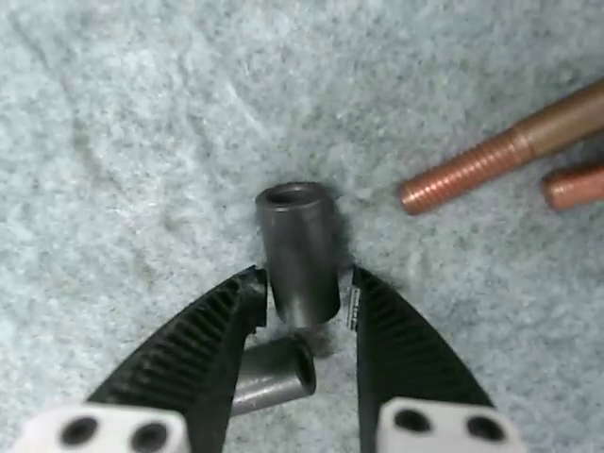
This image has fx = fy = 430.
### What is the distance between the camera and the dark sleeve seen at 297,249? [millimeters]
About 108 mm from the camera.

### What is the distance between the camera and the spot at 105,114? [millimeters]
About 119 mm from the camera.

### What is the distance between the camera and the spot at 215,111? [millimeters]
About 114 mm from the camera.

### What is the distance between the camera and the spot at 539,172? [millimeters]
About 105 mm from the camera.

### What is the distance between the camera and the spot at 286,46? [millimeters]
About 106 mm from the camera.

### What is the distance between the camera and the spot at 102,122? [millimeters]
About 120 mm from the camera.

